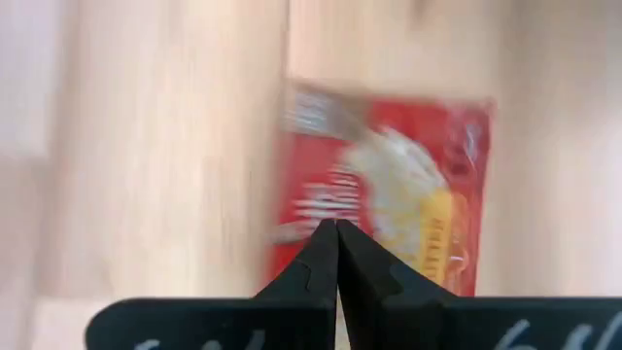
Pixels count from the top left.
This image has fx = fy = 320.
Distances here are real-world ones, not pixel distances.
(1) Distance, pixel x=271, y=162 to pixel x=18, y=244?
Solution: 5.6 in
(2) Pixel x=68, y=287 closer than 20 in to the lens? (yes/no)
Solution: Yes
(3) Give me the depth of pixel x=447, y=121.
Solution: 6.3 in
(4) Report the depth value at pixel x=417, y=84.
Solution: 6.5 in
